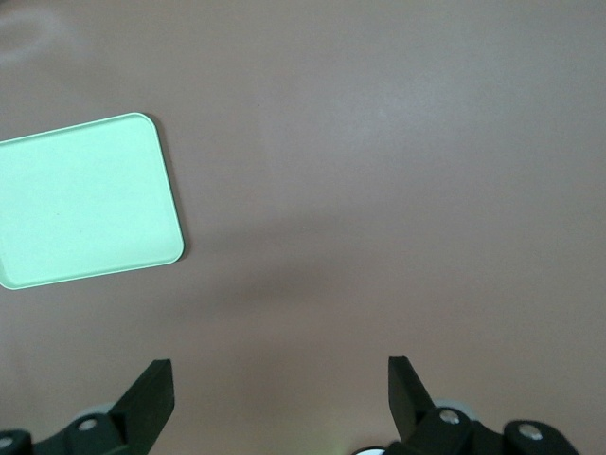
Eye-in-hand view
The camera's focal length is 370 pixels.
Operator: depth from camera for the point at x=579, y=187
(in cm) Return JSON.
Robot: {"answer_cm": 58.0}
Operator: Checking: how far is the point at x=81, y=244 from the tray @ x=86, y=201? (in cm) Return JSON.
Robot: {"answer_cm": 8.1}
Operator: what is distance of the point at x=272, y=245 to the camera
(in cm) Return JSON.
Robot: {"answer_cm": 64.3}
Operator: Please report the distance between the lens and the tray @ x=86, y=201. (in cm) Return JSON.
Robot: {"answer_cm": 65.3}
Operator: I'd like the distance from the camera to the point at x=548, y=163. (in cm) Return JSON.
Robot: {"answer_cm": 57.8}
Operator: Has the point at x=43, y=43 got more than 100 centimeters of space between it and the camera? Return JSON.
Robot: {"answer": false}
